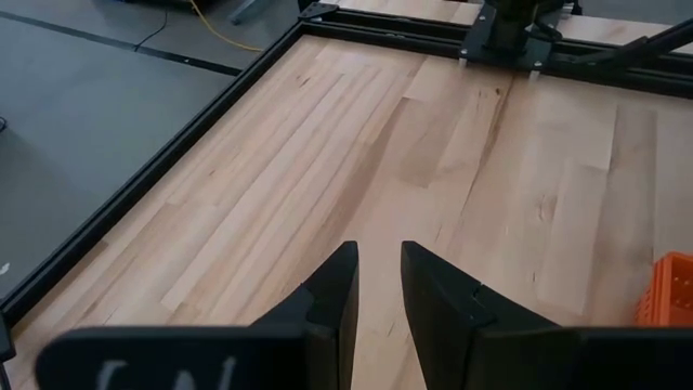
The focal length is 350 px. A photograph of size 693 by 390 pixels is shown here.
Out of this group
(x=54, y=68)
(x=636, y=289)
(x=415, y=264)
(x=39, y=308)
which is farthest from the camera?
(x=54, y=68)

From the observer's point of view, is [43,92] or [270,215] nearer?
[270,215]

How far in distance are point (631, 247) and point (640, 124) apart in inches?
7.67

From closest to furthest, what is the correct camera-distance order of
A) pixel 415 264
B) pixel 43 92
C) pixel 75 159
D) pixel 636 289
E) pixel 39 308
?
pixel 415 264
pixel 636 289
pixel 39 308
pixel 75 159
pixel 43 92

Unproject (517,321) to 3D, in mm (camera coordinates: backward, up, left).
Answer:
(-59, -21, -28)

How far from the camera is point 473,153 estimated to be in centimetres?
44.9

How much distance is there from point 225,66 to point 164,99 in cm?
44.1

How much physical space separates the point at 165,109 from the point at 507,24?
2.087 meters

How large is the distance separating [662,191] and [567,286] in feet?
0.567

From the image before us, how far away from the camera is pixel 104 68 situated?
8.073 feet

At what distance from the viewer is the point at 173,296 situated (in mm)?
377

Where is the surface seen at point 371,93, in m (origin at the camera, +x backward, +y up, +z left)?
(-0.546, 0.163, -0.035)

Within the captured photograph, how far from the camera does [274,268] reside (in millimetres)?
383

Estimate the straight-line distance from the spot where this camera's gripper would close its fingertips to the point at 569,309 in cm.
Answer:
30.2

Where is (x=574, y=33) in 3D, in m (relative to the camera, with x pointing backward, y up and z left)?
(-0.565, 0.269, -0.367)

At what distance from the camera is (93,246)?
0.428 m

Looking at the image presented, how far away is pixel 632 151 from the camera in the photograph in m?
0.423

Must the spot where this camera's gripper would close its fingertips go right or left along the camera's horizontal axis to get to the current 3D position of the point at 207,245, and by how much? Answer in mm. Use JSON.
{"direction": "left", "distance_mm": 177}

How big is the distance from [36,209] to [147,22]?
6.062 feet

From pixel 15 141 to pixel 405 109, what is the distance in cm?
257.6

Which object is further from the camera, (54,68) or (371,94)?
(54,68)

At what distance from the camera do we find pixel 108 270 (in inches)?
15.99

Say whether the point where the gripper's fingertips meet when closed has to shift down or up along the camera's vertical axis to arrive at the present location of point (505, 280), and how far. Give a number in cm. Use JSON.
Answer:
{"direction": "down", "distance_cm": 6.2}

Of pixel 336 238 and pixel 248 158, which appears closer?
pixel 336 238

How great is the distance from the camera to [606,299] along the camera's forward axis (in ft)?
1.066

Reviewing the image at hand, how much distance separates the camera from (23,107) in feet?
7.413

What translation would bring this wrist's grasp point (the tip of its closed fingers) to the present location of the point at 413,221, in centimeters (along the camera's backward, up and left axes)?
(-28.9, -0.7, -6.2)
